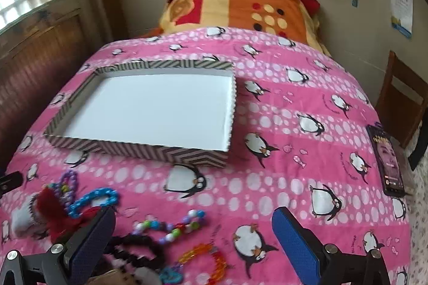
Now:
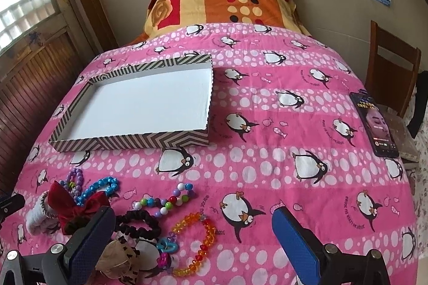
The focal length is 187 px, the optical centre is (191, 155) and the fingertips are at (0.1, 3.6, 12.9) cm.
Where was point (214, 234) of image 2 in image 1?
[223, 268]
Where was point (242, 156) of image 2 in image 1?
[259, 184]
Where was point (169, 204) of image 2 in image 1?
[177, 231]
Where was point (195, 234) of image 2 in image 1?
[203, 266]
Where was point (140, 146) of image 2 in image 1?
[147, 157]
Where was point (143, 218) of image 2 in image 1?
[147, 245]
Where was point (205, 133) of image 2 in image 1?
[224, 155]
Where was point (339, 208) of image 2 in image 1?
[347, 247]
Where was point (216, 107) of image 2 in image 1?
[234, 123]
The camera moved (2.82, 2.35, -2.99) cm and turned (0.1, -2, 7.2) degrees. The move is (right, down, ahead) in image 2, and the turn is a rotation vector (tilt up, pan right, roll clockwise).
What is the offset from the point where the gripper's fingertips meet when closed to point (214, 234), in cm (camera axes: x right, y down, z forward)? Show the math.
Match in image 1: (223, 268)
Lens distortion: too large to triangulate
Estimated depth ≈ 19.4 cm
Right of the camera ≈ 2.5 cm
Down from the camera ≈ 8.8 cm
From the fingertips = (right, down, depth) − fingertips = (2.5, 8.8, 19.4) − (0.1, 3.6, 12.9) = (2.4, 5.2, 6.5) cm
If I closed now, would that point be between the fingertips? no
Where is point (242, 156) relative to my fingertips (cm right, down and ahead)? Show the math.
Match in image 1: (259, 184)
Lens distortion: too large to triangulate
Estimated depth ≈ 24.7 cm
Right of the camera ≈ 6.9 cm
Down from the camera ≈ 0.2 cm
From the fingertips = (right, down, depth) − fingertips = (6.9, 0.2, 24.7) − (0.1, 3.6, 12.9) = (6.8, -3.4, 11.8) cm
If I closed now, would that point be between the fingertips? no
